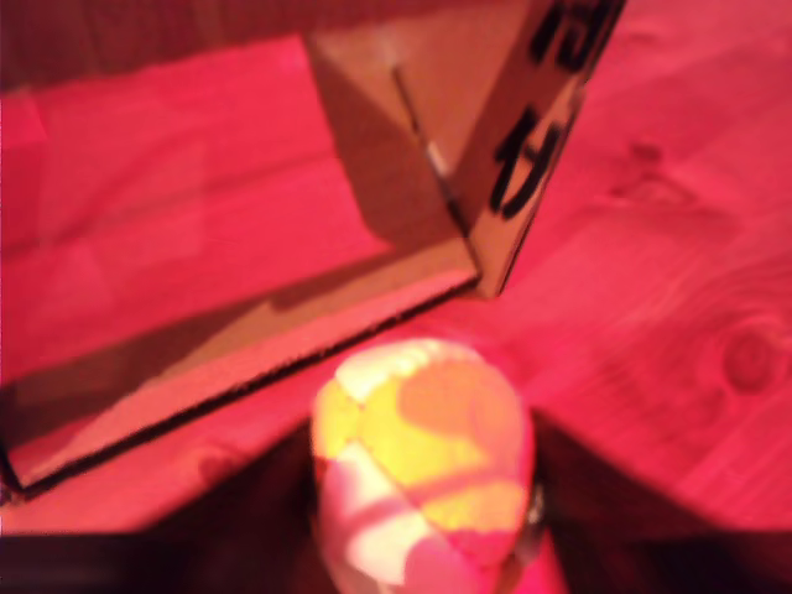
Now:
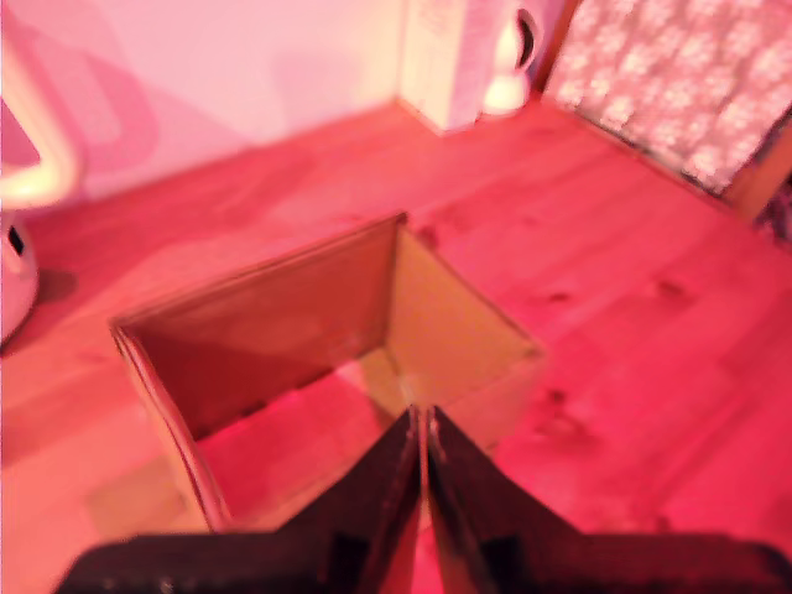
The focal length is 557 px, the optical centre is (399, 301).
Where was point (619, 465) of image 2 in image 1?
[759, 254]
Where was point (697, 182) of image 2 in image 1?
out of view
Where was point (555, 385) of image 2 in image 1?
[643, 139]
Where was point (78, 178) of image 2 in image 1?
out of view
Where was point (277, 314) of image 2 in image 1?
out of view
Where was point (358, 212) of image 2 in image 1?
out of view
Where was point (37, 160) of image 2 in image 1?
out of view
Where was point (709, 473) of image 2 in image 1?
out of view
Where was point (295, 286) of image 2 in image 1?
out of view
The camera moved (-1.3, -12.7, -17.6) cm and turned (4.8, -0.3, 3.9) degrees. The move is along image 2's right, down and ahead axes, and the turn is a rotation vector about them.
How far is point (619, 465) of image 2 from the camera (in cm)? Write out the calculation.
Same point in image 1: (759, 254)
Lens distortion: small
With the camera's turn undone = (759, 254) rotated by (-4.8, 0.3, -3.9) degrees = (759, 276)
Disparity in y = 276 - 465 = -189 px
Pixels from centre = 276 - 301 = -25 px
Depth = (focal length * move down - pixels from centre * move ahead) / disparity = (557 * (-12.7) - (-25) * (-17.6)) / (-189) = (-7073.9 - 440) / (-189) = -7513.9 / (-189) = 39.8 cm
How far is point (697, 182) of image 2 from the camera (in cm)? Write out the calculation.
Same point in image 1: out of view, so can't triangulate
Depth: about 64.9 cm
